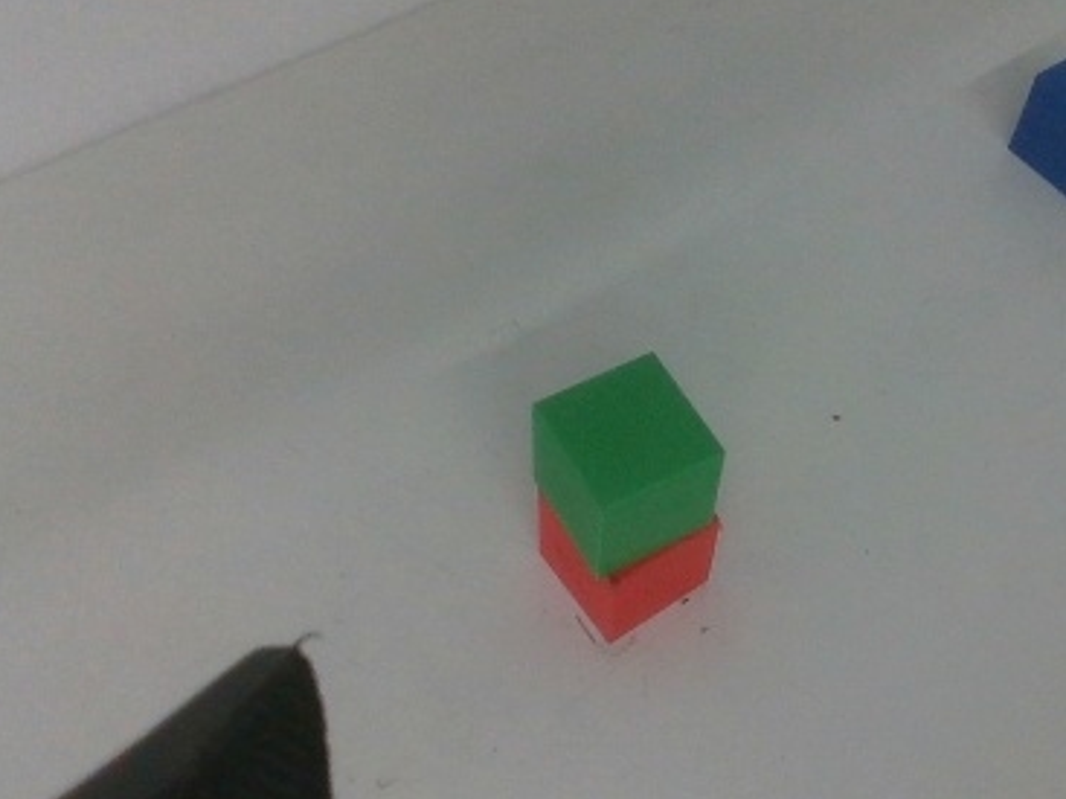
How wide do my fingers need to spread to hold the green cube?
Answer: 67 mm
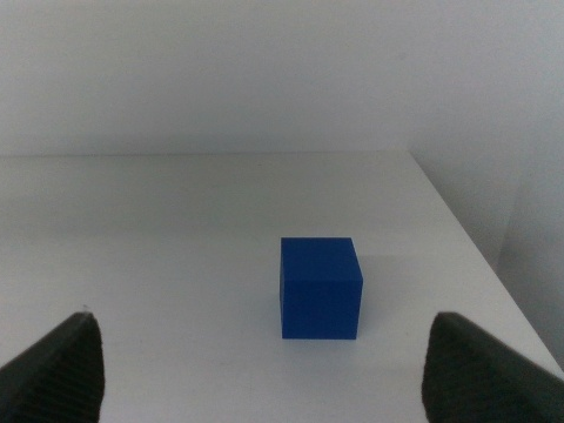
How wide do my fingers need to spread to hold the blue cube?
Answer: 50 mm
